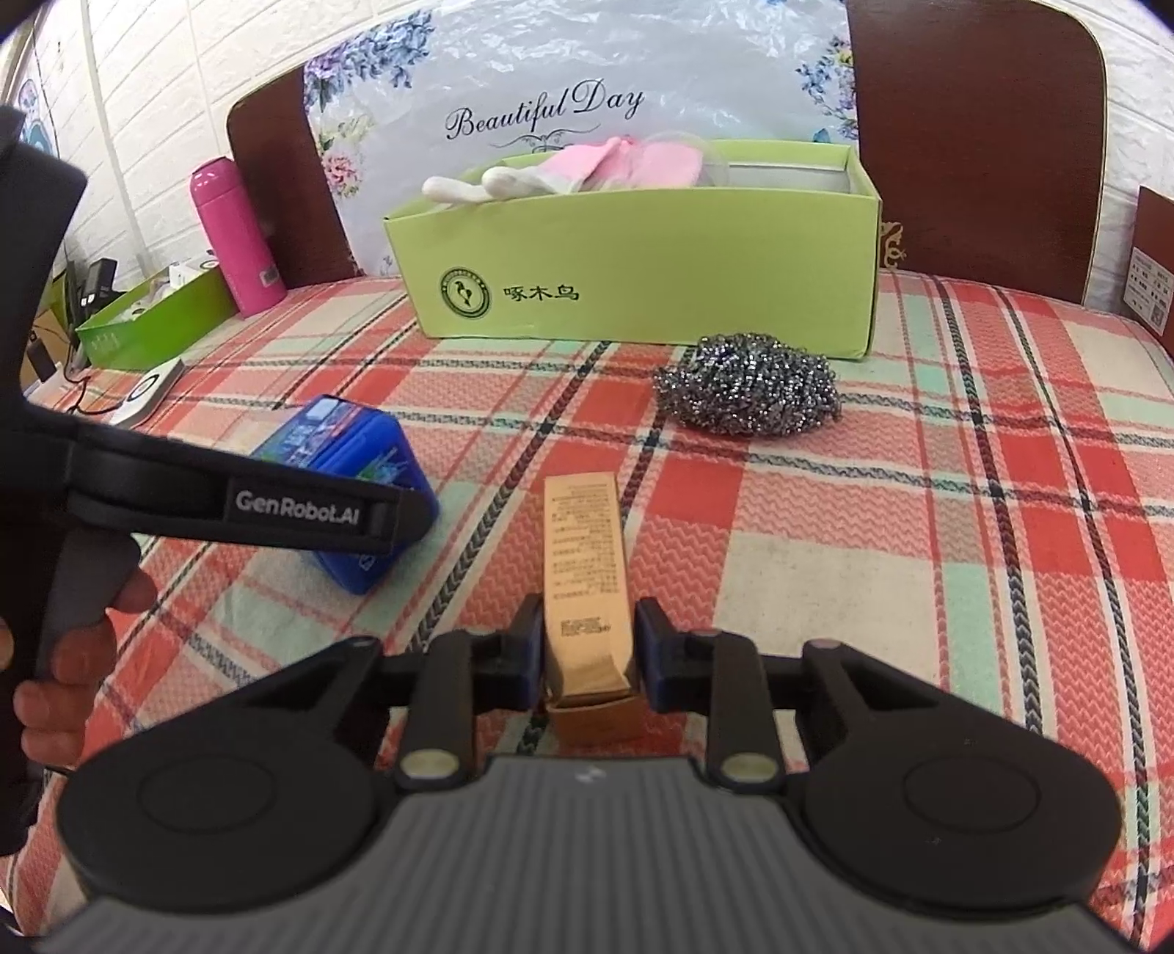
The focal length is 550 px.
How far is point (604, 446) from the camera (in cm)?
23.9
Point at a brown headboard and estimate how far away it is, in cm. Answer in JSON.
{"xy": [980, 100], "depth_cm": 23.6}
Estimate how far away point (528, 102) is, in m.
0.358
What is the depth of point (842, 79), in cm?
27.2
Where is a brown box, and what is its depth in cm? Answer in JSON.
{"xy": [593, 704], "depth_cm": 11.1}
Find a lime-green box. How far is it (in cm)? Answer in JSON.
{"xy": [772, 249], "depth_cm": 23.1}
